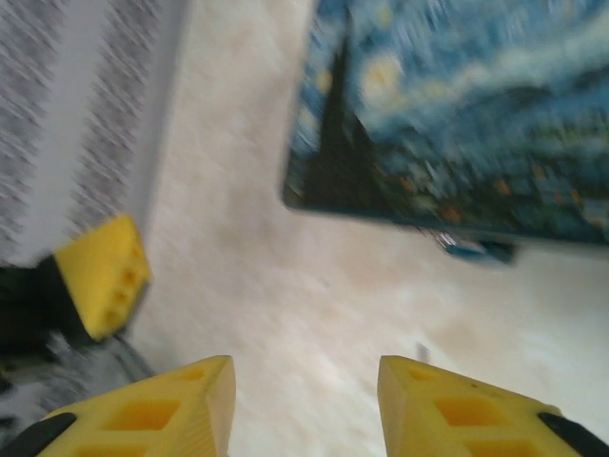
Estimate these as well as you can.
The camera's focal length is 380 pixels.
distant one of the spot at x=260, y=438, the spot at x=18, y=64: The spot at x=18, y=64
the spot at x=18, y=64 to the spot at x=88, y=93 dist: 93 millimeters
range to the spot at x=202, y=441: 69 millimeters
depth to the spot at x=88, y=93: 600 millimeters
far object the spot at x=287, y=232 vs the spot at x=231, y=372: The spot at x=287, y=232
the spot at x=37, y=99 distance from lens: 560 millimeters
